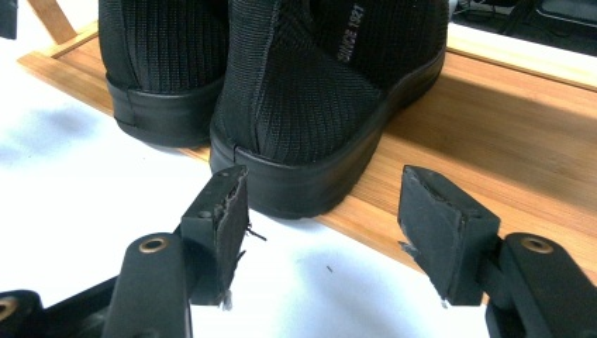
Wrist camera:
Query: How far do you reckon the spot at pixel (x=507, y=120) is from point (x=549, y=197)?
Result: Roughly 2.6 inches.
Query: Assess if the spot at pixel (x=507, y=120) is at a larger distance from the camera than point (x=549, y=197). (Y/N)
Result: Y.
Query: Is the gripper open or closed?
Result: The gripper is open, with a gap between its two fingers.
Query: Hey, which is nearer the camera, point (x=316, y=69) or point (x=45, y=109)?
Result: Point (x=316, y=69).
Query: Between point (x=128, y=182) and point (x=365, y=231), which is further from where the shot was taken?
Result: Point (x=128, y=182).
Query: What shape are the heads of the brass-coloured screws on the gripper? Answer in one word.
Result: Round
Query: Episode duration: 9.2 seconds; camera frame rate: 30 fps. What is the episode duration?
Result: 9.2 seconds
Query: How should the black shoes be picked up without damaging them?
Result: Grip a shoe gently but firmly and lift it straight up so the knit fabric doesn't snag.
